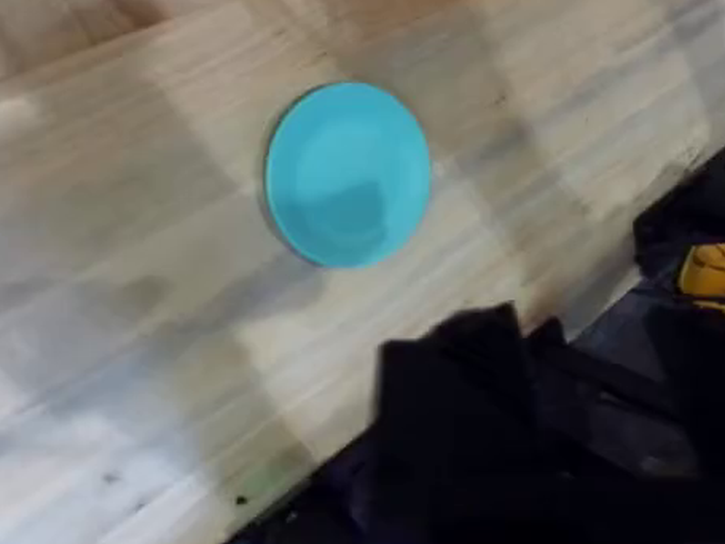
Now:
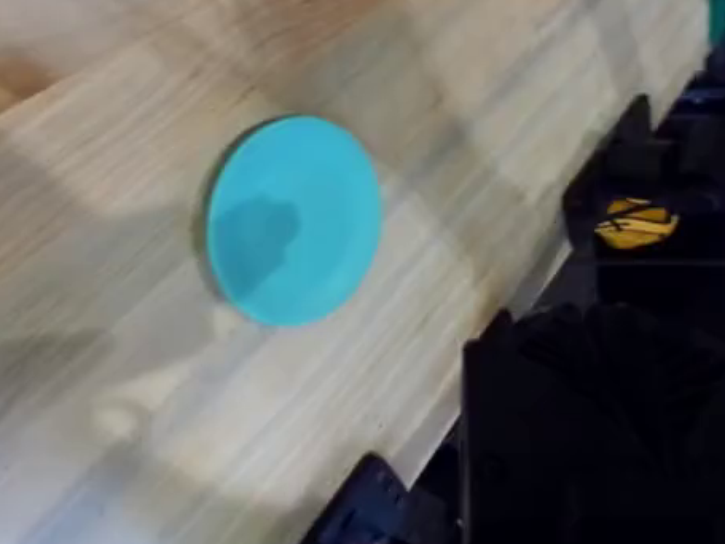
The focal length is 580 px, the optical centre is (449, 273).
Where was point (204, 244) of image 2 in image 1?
[264, 174]
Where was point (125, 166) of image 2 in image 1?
[210, 95]
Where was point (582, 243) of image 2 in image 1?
[653, 273]
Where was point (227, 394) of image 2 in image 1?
[264, 311]
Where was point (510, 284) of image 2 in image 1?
[564, 296]
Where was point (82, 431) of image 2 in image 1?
[138, 302]
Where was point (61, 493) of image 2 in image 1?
[112, 349]
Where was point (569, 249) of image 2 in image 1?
[638, 278]
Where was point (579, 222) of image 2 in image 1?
[649, 250]
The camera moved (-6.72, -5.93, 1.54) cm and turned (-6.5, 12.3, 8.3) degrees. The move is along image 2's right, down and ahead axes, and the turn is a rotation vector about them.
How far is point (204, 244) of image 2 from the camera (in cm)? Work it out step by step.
Same point in image 1: (264, 174)
Lens distortion: small
Without the rotation = (264, 174) rotated by (6.5, -12.3, -8.3) degrees = (88, 132)
Shift in x = 88 - 204 = -116 px
Pixels from centre = 88 - 449 = -361 px
Depth = (focal length * move right - pixels from centre * move ahead) / shift = (580 * (-6.72) - (-361) * 1.54) / (-116) = (-3897.6 - (-555.94)) / (-116) = -3341.66 / (-116) = 28.8 cm
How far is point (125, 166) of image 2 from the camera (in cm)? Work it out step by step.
Same point in image 1: (210, 95)
Lens distortion: small
Without the rotation = (210, 95) rotated by (6.5, -12.3, -8.3) degrees = (-2, 44)
Shift in x = -2 - 125 = -127 px
Pixels from centre = -2 - 449 = -451 px
Depth = (focal length * move right - pixels from centre * move ahead) / shift = (580 * (-6.72) - (-451) * 1.54) / (-127) = (-3897.6 - (-694.54)) / (-127) = -3203.06 / (-127) = 25.2 cm
